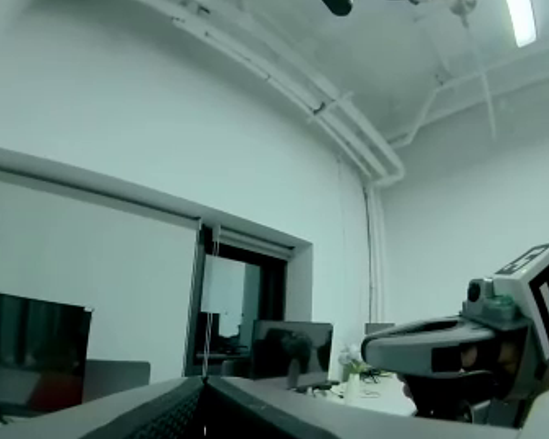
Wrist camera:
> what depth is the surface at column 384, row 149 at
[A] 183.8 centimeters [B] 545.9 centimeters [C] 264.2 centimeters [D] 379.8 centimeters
C
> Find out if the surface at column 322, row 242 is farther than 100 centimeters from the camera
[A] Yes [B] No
A
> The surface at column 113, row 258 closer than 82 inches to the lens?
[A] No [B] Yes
B
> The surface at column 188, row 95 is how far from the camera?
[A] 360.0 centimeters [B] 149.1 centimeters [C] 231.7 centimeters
B
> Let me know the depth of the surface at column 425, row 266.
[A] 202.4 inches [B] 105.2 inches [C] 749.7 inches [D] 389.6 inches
B
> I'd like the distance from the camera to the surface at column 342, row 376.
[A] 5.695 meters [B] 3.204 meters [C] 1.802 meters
C
